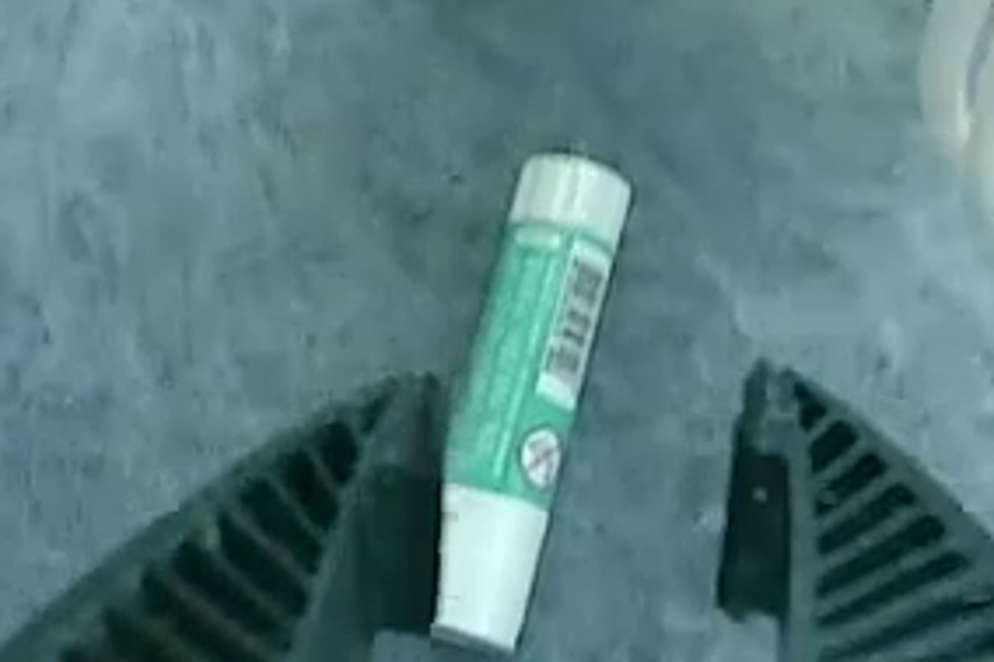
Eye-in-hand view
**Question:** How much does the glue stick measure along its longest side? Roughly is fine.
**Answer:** approx. 8 cm

